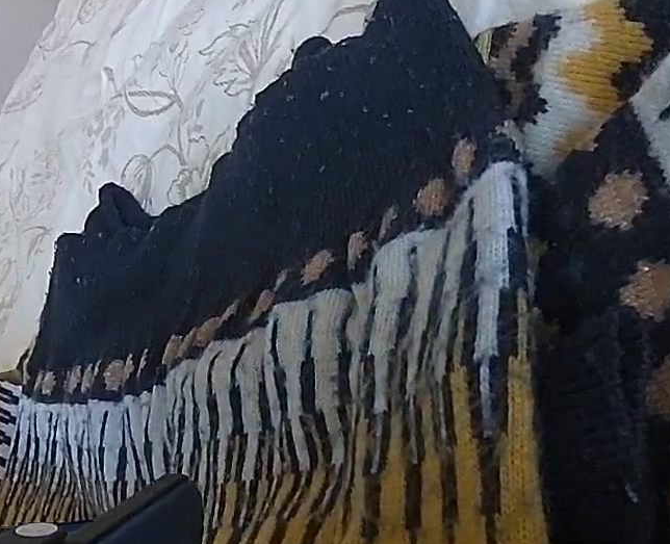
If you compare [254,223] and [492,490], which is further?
[254,223]

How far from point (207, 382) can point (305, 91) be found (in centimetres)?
9.8

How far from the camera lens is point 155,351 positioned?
0.303m

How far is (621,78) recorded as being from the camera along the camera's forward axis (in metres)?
0.153

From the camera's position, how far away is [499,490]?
0.421 feet

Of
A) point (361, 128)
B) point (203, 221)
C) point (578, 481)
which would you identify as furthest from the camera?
point (203, 221)

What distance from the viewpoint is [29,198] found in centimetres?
61.0

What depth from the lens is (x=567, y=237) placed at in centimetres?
14.5

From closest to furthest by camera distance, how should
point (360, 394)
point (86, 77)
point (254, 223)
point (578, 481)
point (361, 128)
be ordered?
point (578, 481)
point (360, 394)
point (361, 128)
point (254, 223)
point (86, 77)

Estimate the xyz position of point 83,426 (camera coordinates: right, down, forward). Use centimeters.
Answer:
(-11.8, 7.0, 34.2)

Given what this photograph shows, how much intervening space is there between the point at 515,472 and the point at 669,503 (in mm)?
28

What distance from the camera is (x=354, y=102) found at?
0.226 meters

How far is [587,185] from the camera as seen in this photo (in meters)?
0.144

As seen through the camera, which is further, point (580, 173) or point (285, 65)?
point (285, 65)

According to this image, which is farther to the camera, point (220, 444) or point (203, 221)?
point (203, 221)

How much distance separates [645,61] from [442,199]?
5.8 cm

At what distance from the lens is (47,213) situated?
1.828ft

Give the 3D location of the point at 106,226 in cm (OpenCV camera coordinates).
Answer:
(-11.7, -2.4, 38.5)

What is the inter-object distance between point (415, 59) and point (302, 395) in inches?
3.81

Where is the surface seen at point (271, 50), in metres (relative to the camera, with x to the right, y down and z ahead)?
(-0.029, -0.095, 0.323)

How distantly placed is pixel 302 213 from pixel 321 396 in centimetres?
6.4

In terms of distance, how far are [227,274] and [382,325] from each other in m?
0.096

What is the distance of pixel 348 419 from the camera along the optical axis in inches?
7.26
